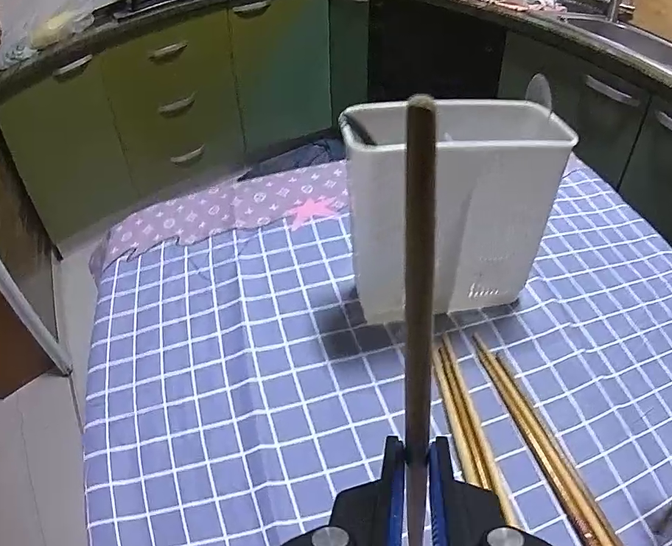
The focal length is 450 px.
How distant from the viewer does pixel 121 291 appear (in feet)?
1.353

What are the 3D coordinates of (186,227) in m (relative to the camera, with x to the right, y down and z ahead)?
(-0.163, -0.052, 0.472)

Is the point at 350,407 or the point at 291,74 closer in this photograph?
the point at 350,407

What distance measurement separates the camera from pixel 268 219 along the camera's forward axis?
0.466 metres

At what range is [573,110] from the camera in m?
0.870

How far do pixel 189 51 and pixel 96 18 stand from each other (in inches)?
19.55

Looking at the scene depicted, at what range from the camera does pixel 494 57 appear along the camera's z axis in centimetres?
101.1

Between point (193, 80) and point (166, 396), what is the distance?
1498mm

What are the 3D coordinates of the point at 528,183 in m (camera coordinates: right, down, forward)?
(0.121, -0.061, 0.271)

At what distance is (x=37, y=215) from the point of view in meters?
1.535

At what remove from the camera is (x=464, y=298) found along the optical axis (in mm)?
345

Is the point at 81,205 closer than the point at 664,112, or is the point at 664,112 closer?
the point at 664,112

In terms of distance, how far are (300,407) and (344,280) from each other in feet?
0.416

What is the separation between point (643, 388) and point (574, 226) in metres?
0.203

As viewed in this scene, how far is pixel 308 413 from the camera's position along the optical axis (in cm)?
30.6

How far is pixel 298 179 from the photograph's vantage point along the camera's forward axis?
51.6 centimetres

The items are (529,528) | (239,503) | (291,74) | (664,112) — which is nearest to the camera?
(529,528)

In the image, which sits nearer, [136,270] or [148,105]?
[136,270]

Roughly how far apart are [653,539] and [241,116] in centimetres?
182.3

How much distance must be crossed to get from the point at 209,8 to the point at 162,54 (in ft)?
0.731

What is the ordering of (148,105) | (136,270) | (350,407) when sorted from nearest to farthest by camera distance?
(350,407) < (136,270) < (148,105)

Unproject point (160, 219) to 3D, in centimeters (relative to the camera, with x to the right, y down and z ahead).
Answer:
(-20.1, -6.5, 49.0)

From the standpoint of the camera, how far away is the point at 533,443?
0.270m
